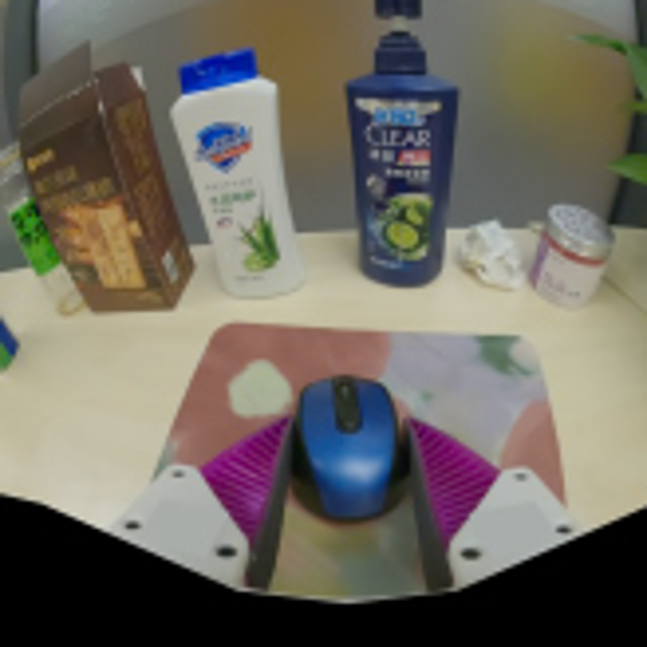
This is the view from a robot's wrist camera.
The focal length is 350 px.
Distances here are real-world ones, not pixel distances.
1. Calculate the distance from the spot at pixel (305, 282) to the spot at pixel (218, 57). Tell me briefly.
Straight line: 20.5 cm.
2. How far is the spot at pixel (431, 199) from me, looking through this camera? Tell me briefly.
I'd estimate 22.8 cm.
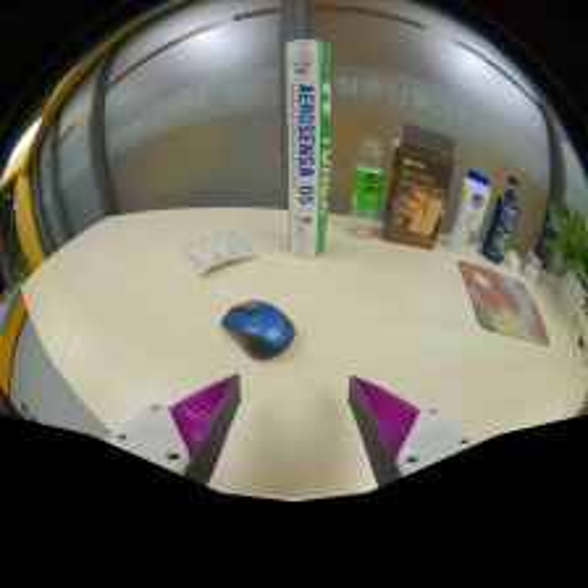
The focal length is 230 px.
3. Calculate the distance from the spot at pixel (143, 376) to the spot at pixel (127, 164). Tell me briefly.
Straight line: 96.2 cm.
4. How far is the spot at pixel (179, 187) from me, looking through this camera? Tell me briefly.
I'd estimate 71.0 cm.
